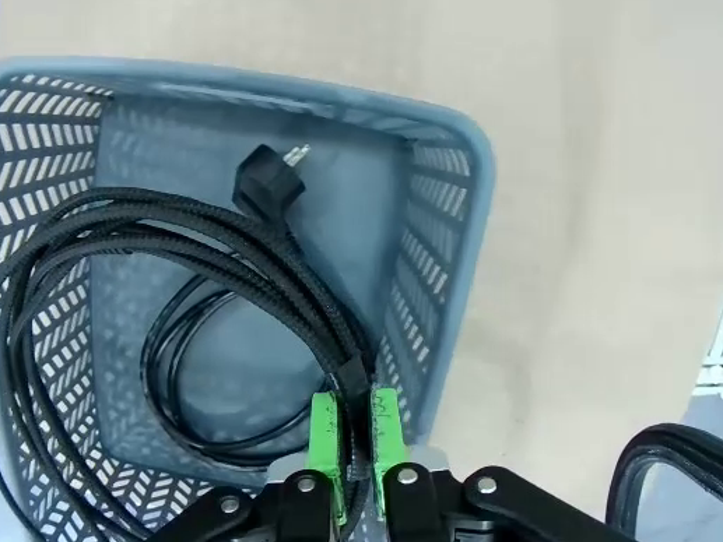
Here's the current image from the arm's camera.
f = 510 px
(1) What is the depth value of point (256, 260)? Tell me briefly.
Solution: Depth: 14.1 centimetres.
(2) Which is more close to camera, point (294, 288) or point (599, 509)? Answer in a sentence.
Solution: The nearer one is point (294, 288).
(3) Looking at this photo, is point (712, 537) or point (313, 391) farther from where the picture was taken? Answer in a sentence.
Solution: It would be point (712, 537).
